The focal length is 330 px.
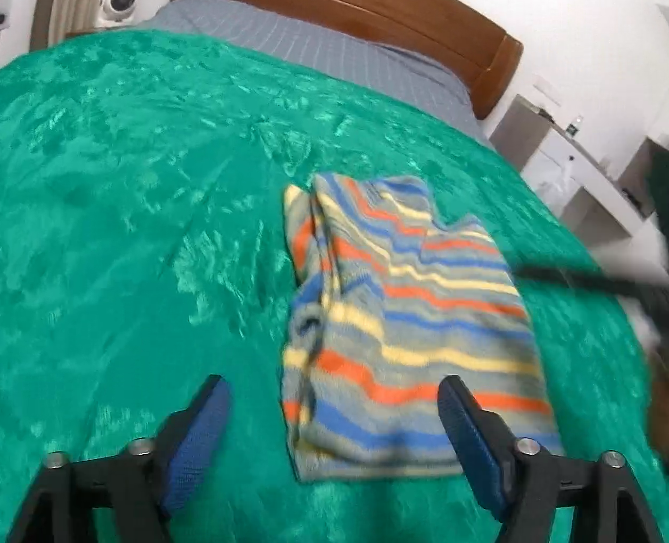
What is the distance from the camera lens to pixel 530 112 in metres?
1.42

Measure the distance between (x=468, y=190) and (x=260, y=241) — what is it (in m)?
0.41

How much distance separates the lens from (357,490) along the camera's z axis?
130 mm

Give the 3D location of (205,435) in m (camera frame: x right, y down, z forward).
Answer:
(-0.040, 0.049, 0.085)

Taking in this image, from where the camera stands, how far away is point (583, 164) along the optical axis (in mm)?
1329

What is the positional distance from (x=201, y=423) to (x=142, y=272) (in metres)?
0.12

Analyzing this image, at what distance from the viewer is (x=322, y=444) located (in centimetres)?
13.2

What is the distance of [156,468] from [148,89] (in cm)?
47.8

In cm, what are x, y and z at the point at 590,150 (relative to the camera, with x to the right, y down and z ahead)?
(183.2, -90.6, 170.7)

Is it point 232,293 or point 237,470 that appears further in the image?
point 232,293

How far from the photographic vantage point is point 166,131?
285mm

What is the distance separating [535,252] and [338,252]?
0.39m

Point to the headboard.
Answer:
(348,3)

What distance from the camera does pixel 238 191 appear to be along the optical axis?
25.5 centimetres

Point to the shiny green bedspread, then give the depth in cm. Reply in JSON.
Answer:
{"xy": [71, 237], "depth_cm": 16.0}

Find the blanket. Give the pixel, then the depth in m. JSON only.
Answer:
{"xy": [98, 237], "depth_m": 0.170}

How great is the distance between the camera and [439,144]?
2.137 feet

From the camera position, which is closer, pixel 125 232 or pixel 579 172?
pixel 125 232

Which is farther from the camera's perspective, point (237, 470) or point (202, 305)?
point (202, 305)

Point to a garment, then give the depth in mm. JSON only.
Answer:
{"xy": [406, 323], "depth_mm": 205}

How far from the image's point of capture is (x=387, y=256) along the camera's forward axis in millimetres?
245
